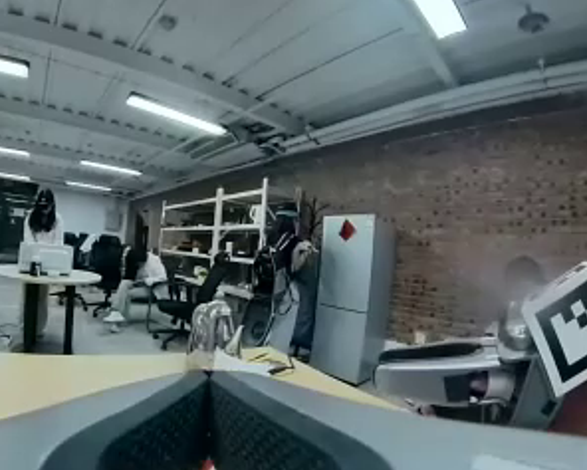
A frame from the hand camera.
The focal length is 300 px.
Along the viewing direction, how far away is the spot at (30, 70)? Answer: 2062 mm
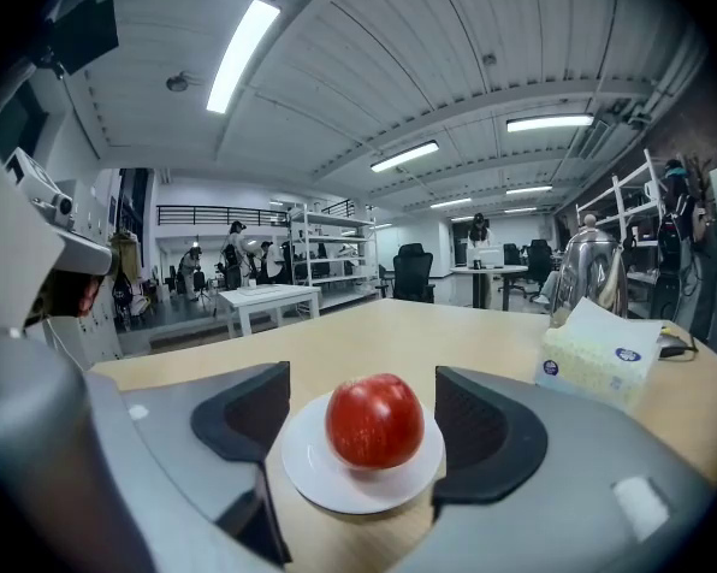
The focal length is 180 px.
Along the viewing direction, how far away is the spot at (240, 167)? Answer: 2405 mm
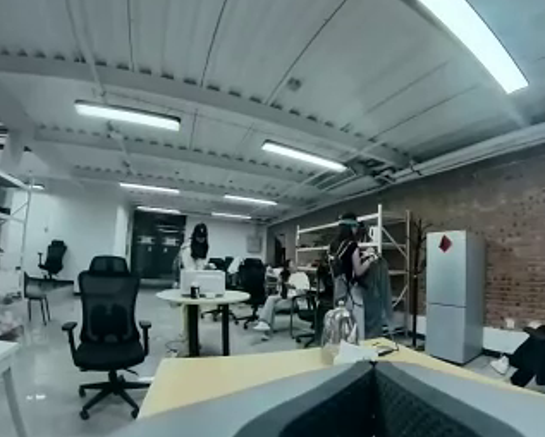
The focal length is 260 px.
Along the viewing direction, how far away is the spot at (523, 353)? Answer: 1094 mm
